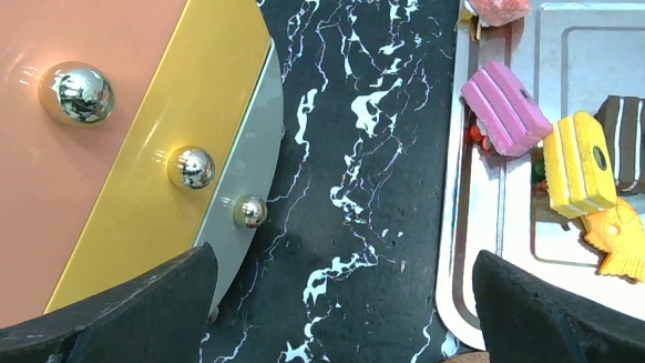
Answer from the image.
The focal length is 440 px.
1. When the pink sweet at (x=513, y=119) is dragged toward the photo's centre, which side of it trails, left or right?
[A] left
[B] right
B
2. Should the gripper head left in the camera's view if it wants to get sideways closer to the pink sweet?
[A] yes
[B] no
B
